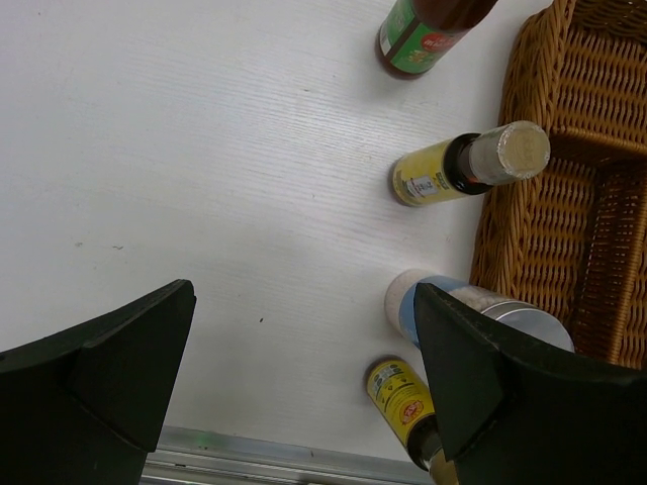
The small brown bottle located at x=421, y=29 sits 20.3cm from the gripper's fingertips.
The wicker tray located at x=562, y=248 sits 30.0cm from the gripper's fingertips.
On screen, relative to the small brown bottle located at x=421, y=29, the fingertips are lower.
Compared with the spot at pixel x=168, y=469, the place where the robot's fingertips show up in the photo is higher.
